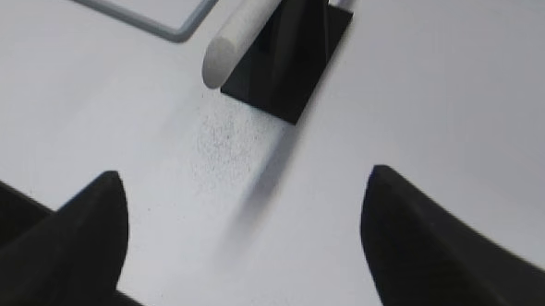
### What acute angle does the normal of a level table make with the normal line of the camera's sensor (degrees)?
28

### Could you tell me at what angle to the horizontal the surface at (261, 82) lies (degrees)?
90

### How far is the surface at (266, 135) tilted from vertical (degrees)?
90

